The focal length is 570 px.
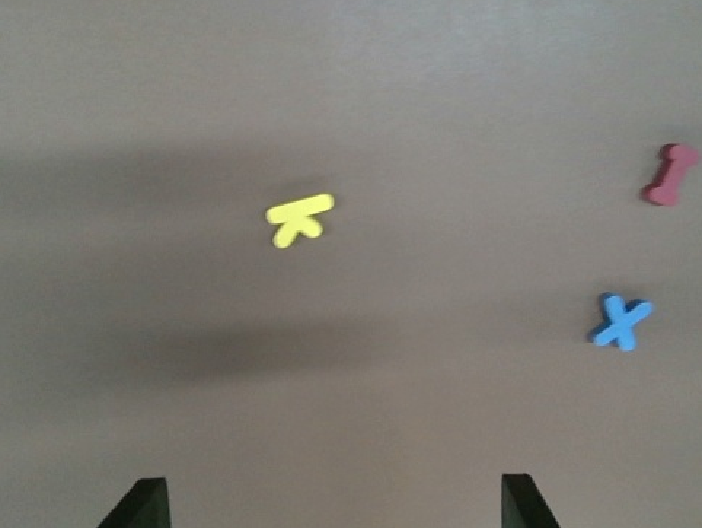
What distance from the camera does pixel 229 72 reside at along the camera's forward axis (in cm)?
27.5

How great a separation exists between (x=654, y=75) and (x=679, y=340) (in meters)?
0.16

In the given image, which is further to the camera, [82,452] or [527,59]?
[82,452]

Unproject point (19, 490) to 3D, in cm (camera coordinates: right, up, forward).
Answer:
(-19.6, -13.4, 33.5)

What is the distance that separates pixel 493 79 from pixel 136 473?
30.0 centimetres

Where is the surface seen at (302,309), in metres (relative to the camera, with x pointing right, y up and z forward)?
(-0.027, -0.025, 0.312)

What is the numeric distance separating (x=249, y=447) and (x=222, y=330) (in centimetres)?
7.6

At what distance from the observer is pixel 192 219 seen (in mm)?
295

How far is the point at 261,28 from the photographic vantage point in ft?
0.89

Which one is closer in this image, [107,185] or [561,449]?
[107,185]

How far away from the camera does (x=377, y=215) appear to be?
0.30 meters

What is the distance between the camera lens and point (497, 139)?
29.1 centimetres

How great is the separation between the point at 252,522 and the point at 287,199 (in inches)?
8.11

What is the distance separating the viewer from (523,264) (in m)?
0.31

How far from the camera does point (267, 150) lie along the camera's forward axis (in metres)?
0.29

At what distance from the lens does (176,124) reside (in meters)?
0.28
